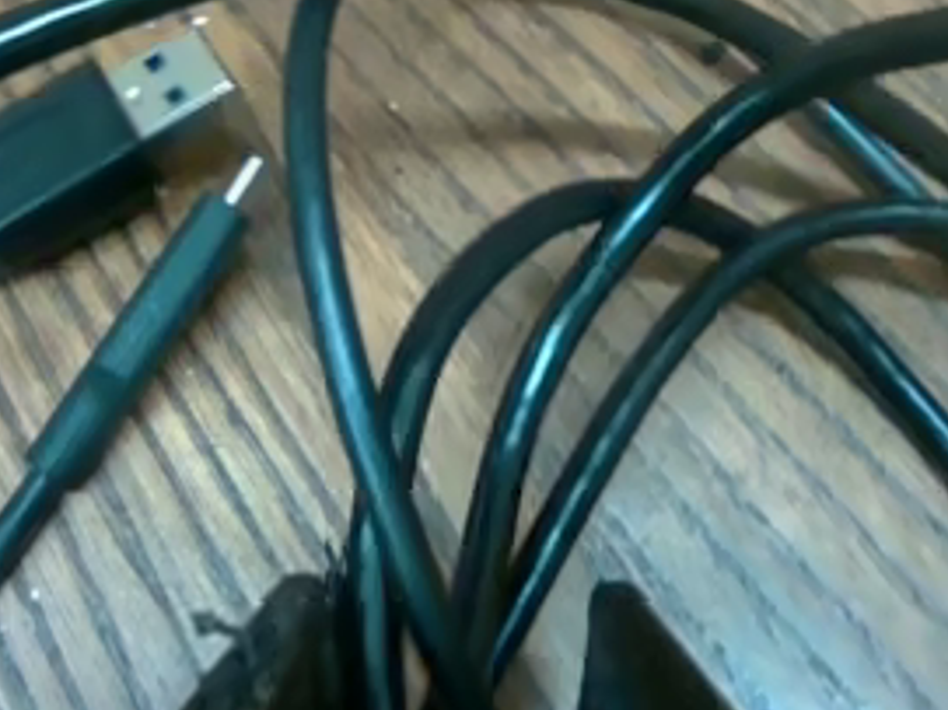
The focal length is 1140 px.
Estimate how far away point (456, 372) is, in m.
0.133
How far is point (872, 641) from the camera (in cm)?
12.3
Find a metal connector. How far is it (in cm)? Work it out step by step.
Position in the image: (169, 85)
Edge pixels: (124, 110), (218, 63)
Apparent size = sqrt((218 - 124)^2 + (110 - 63)^2) = 105 px
Physical size ≈ 1.2 cm
Distance from the camera = focal length * physical size / apparent size = 1140 * 1.2 / 105 = 13.0 cm
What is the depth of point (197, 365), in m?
0.131
